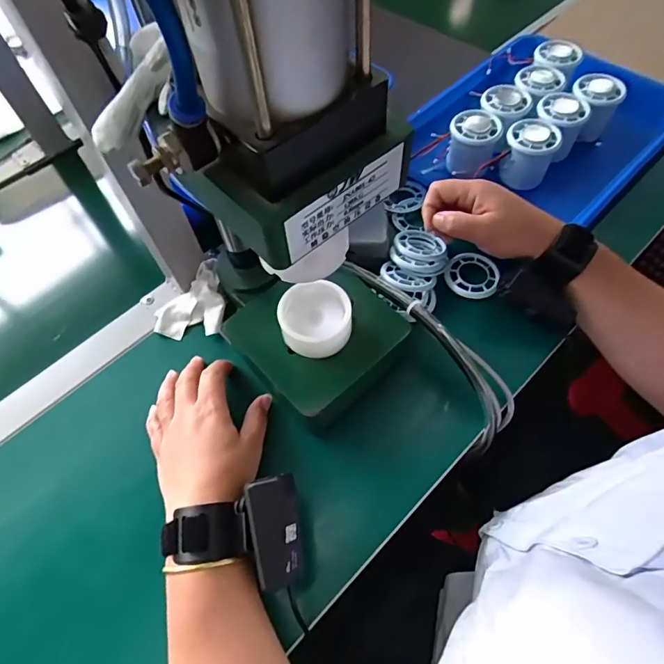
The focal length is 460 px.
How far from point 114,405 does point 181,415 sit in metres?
0.108

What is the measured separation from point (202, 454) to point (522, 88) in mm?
565

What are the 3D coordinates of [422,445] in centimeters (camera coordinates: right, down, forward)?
(8.9, 11.1, 44.9)

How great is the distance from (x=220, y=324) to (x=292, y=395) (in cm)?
12.5

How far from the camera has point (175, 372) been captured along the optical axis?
434mm

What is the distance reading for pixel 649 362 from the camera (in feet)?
1.363

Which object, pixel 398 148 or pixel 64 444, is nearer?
pixel 398 148

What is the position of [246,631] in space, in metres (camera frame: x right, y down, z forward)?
(-0.054, 0.188, 0.287)

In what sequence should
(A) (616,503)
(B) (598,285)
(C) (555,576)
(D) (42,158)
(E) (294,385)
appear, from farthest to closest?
(D) (42,158), (B) (598,285), (E) (294,385), (A) (616,503), (C) (555,576)

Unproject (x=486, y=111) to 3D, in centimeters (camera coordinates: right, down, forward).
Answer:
(18.5, -26.5, 54.7)

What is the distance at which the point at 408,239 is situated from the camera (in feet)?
1.636

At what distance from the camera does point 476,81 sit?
63.9 centimetres

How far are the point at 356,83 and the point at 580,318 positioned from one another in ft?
1.084

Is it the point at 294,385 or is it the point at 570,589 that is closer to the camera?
the point at 570,589

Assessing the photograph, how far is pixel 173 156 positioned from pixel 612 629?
0.954ft

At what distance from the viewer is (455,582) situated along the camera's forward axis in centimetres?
45.0

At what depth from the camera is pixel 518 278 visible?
41.1 centimetres

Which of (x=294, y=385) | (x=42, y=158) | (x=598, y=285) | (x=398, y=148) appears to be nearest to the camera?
(x=398, y=148)

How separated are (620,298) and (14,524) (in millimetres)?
568

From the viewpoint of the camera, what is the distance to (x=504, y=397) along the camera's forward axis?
1.357 ft

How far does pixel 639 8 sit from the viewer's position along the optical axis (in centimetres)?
98.3

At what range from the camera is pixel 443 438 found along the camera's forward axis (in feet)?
1.475
